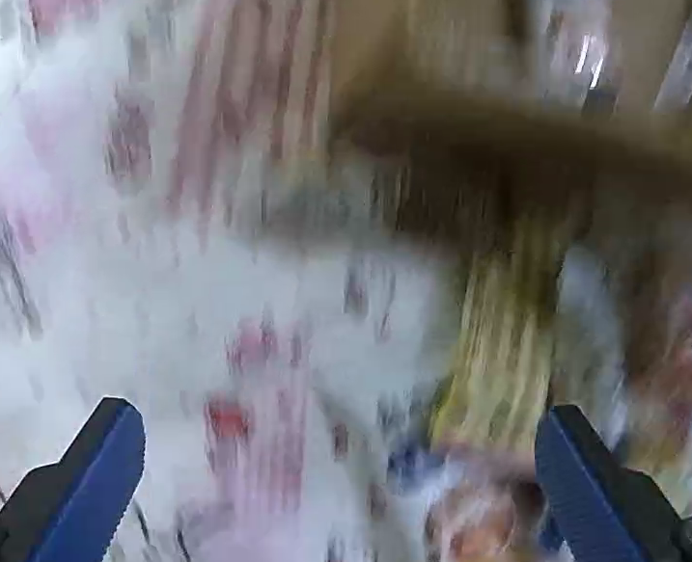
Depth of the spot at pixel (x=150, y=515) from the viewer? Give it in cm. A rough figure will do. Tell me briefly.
It's about 15cm away.
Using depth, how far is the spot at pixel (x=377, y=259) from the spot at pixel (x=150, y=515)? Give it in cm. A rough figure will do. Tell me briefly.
Somewhere around 10cm.
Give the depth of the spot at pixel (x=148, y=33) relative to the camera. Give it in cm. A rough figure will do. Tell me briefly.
About 18cm.
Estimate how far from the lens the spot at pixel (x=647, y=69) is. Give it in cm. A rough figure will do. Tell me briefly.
Maybe 20cm.
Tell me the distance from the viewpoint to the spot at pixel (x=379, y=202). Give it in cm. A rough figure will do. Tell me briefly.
18cm, roughly.
